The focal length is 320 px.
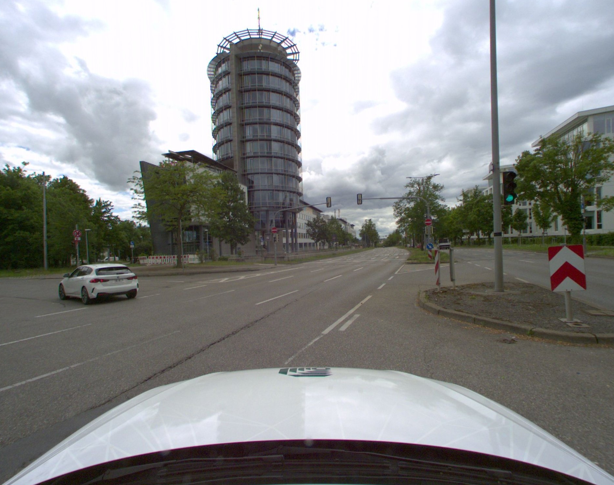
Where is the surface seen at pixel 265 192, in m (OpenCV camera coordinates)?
(-8.93, -10.29, 66.75)

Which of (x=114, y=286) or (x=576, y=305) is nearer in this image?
(x=576, y=305)

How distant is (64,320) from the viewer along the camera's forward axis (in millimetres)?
8434

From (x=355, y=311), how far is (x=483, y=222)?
77298 mm

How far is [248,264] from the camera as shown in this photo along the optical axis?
3308cm

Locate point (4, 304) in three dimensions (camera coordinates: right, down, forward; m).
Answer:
(-12.19, 2.46, 12.41)

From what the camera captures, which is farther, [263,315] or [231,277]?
[231,277]

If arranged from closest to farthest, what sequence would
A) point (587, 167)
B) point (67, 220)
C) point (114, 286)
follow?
point (114, 286)
point (587, 167)
point (67, 220)

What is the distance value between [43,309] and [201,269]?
17220 millimetres

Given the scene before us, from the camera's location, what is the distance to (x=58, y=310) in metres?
10.6

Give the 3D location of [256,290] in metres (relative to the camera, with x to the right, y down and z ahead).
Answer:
(-2.11, 1.95, 12.94)

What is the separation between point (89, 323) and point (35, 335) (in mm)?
1208

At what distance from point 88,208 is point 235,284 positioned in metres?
36.6

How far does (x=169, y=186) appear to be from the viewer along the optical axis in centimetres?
2812

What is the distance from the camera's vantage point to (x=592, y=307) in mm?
6298

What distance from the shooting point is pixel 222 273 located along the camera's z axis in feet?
82.8

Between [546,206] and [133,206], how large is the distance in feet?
130

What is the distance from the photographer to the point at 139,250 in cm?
4747

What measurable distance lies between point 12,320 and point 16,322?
2.50 feet

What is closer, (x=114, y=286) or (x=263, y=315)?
(x=263, y=315)

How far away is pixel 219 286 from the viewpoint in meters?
15.5

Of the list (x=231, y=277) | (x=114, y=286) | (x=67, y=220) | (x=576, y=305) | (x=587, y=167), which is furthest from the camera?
(x=67, y=220)

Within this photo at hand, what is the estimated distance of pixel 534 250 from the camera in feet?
113
